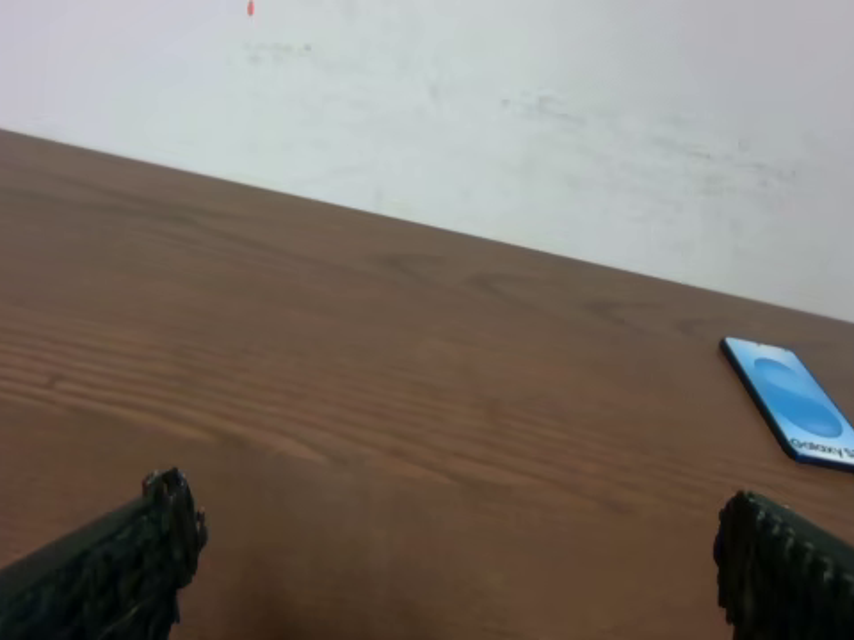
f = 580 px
Question: How far must I push the gripper forward so the fingertips line up with the phone (centimeters)? Round it. Leave out the unit.
Answer: 28

Question: Do we move right or left to line up with the phone?
Answer: right

